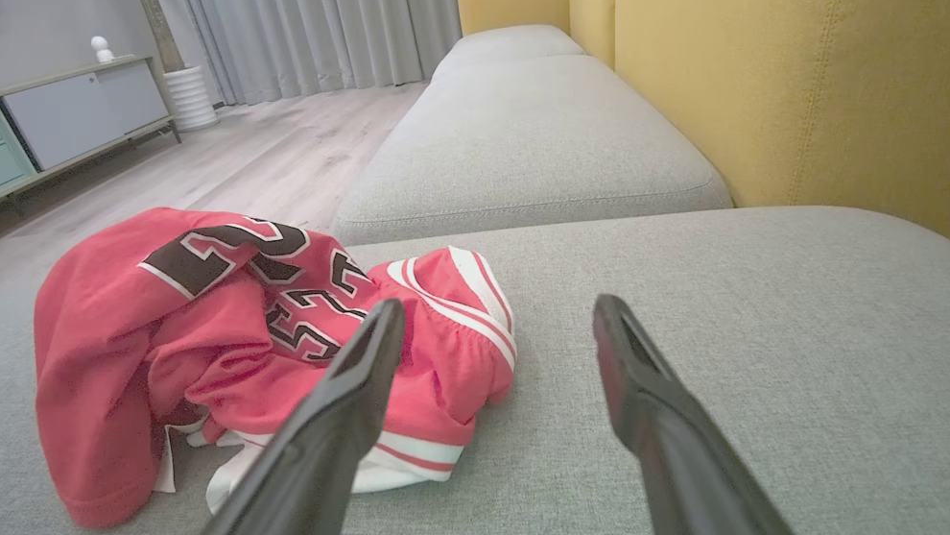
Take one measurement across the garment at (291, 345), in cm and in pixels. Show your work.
Physical span ≈ 23.1 cm
Endpoints: (39, 380), (511, 316)
Apparent span = sqrt((511 - 39)^2 + (380 - 316)^2) = 476 px
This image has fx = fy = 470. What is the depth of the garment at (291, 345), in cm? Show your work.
Distance from the camera = focal length * physical span / apparent span = 470 * 23.1 / 476 = 22.8 cm
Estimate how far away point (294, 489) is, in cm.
6.4
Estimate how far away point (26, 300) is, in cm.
47.6
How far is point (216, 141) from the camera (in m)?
2.710
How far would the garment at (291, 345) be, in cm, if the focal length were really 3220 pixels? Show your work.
Distance from the camera = focal length * physical span / apparent span = 3220 * 23.1 / 476 = 156.3 cm
